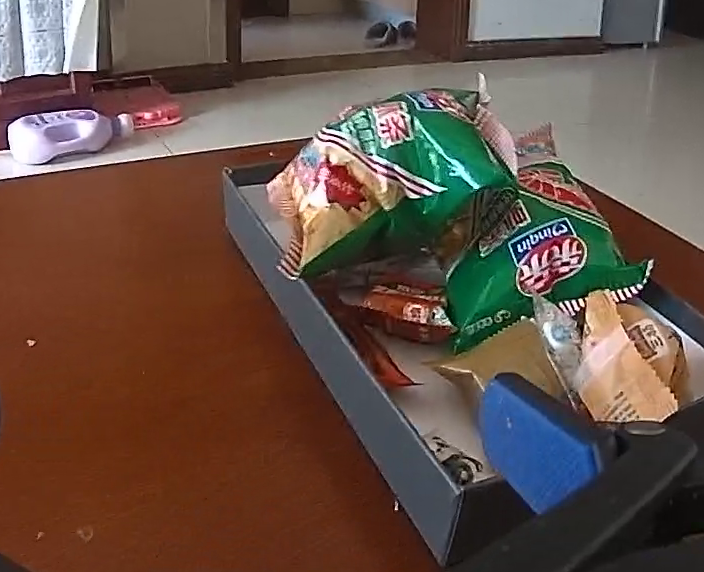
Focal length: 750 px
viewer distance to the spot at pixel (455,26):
2.9 m
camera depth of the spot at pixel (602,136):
2.2 m
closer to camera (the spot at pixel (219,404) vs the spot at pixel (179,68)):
the spot at pixel (219,404)
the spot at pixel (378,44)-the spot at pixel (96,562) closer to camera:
the spot at pixel (96,562)
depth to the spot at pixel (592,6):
3.3 m
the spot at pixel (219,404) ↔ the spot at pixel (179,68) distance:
2.3 m
